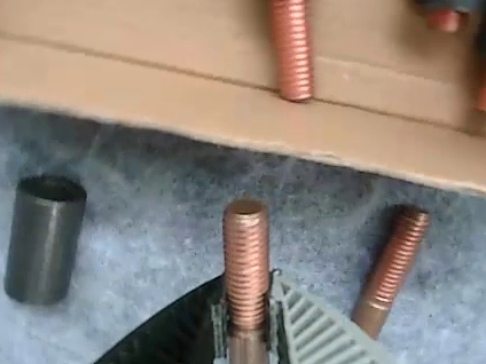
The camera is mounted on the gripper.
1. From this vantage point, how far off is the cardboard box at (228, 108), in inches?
It's roughly 4.4 inches from the lens.
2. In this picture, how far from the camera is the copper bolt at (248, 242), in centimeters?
It's roughly 11.0 centimeters from the lens.
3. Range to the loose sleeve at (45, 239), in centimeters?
Somewhere near 13.9 centimeters.
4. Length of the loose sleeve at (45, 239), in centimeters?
My estimate is 3.6 centimeters.
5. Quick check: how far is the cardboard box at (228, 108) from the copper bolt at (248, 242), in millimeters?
I get 29 millimeters.
